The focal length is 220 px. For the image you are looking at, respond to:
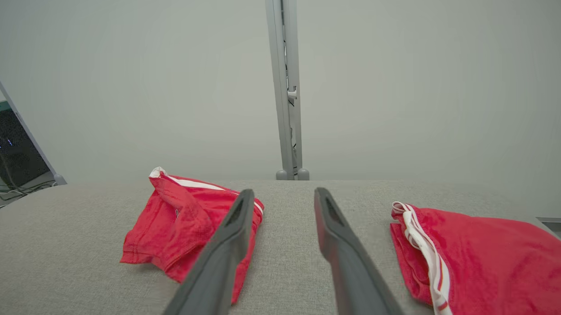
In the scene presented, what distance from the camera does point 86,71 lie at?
0.717 meters

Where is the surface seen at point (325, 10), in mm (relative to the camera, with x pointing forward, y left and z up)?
(568, -110, 363)

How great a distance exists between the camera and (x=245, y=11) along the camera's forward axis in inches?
23.22

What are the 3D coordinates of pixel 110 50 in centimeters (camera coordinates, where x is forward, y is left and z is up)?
(67.8, 51.4, 32.3)

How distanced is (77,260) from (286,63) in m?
0.614

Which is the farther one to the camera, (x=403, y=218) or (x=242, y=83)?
(x=242, y=83)

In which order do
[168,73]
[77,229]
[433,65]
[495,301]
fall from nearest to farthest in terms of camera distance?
[495,301]
[77,229]
[433,65]
[168,73]

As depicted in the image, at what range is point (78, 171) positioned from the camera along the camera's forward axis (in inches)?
35.81

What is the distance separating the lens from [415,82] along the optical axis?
59.6 cm

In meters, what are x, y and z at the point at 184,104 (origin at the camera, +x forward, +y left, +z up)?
(0.719, 0.308, 0.169)

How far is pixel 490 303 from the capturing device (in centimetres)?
17.6

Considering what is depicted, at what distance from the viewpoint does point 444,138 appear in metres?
0.639

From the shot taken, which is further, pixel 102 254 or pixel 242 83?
pixel 242 83

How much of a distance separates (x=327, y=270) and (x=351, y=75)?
533mm

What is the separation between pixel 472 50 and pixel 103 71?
104.7 cm

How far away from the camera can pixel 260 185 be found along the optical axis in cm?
45.5

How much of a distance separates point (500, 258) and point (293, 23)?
62.0 cm

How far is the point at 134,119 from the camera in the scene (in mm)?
767

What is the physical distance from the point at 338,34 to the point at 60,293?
0.718 metres

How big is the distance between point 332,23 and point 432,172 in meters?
0.529

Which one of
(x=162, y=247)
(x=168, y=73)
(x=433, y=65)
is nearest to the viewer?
(x=162, y=247)

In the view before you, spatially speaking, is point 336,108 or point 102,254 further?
point 336,108

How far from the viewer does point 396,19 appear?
1.801ft
